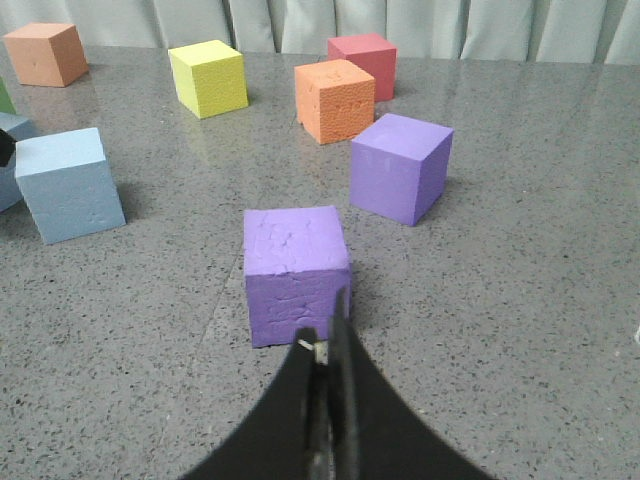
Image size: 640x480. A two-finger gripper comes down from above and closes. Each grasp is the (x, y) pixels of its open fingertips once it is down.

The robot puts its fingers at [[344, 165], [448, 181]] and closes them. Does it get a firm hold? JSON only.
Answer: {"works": true}

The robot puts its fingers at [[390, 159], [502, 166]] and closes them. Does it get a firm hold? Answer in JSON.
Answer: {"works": false, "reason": "finger_hits_object"}

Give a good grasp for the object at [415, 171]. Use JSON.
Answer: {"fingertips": [[346, 161], [453, 179]]}

